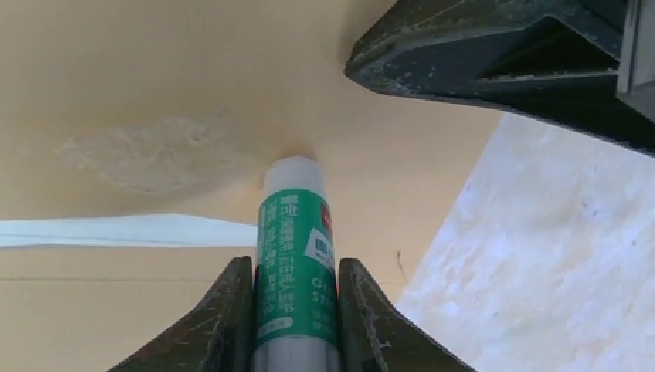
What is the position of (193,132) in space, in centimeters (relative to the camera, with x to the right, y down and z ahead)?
(-3.5, -1.4, 16.1)

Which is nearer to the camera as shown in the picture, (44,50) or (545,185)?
(44,50)

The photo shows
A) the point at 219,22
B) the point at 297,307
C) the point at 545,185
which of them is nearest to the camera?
the point at 297,307

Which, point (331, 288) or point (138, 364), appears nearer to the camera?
point (138, 364)

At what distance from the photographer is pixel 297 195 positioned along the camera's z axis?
156 millimetres

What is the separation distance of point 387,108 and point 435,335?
13.4 cm

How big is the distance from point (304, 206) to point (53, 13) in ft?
0.23

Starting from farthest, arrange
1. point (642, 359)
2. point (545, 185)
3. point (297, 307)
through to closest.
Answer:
point (642, 359), point (545, 185), point (297, 307)

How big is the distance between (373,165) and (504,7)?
0.10 m

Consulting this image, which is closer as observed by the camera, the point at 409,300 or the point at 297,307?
the point at 297,307

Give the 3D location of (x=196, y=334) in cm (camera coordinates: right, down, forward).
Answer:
(-2.0, 2.2, 9.3)

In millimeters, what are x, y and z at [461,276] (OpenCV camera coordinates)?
(57, 38, 263)

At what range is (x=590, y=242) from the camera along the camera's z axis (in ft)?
0.99

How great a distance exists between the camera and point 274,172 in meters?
0.17

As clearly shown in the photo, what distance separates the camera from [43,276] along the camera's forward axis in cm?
16.4

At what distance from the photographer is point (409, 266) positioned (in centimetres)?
24.1

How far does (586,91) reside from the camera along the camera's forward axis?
0.14m

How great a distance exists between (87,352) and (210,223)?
5.7 cm

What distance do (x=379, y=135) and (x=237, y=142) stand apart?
4.8cm

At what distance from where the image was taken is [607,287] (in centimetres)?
34.0

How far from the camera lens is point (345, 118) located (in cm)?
18.3

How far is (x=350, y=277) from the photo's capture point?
0.12 m

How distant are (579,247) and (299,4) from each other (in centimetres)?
20.6
